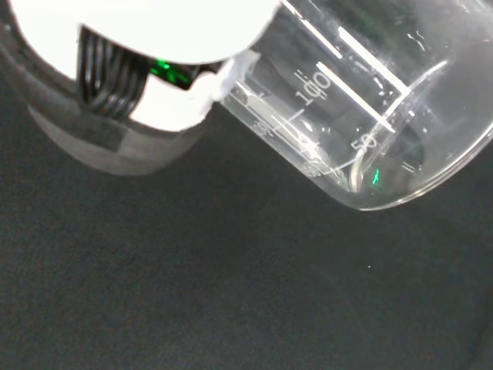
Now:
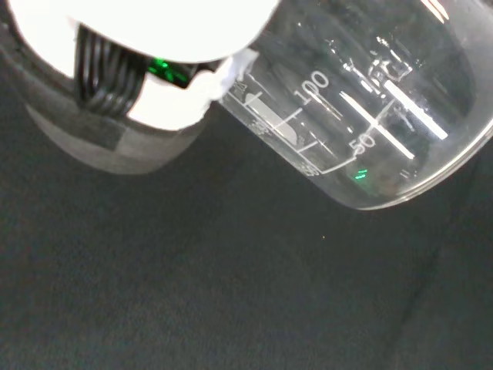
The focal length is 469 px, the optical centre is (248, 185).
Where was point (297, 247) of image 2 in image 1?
[340, 278]
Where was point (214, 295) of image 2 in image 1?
[250, 332]
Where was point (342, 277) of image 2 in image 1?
[394, 312]
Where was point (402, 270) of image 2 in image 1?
[464, 303]
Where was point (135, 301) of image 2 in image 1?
[166, 338]
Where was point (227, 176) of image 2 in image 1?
[258, 203]
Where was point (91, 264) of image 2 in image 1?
[119, 299]
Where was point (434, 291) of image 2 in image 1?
out of view
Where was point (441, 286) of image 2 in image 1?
out of view
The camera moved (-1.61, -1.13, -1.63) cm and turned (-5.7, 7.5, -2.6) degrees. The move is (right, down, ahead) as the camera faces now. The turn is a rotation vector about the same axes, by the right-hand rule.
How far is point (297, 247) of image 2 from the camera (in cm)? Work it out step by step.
In image 1: (340, 278)
Lens distortion: small
Corrected for the turn = (340, 278) rotated by (5.7, -7.5, 2.6) degrees = (273, 232)
Shift in x = 273 - 297 = -24 px
Pixels from centre = 273 - 248 = 25 px
Depth = (focal length * move right - pixels from centre * move ahead) / shift = (469 * (-1.61) - 25 * (-1.63)) / (-24) = (-755.09 - (-40.75)) / (-24) = -714.34 / (-24) = 29.8 cm
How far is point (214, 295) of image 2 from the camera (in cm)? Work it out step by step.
In image 1: (250, 332)
Lens distortion: small
Corrected for the turn = (250, 332) rotated by (5.7, -7.5, 2.6) degrees = (183, 282)
Shift in x = 183 - 214 = -31 px
Pixels from centre = 183 - 248 = -65 px
Depth = (focal length * move right - pixels from centre * move ahead) / shift = (469 * (-1.61) - (-65) * (-1.63)) / (-31) = (-755.09 - 105.95) / (-31) = -861.04 / (-31) = 27.8 cm
